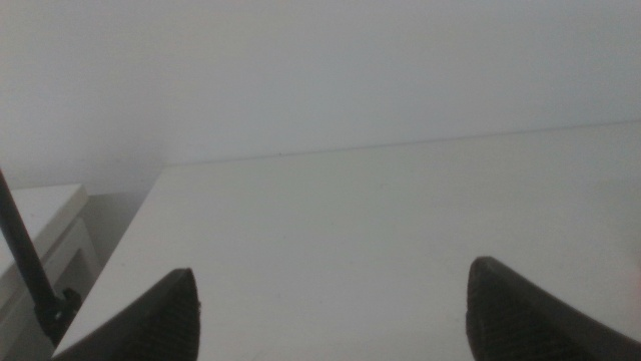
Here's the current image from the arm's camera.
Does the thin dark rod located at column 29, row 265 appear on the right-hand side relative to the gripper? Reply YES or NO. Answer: NO
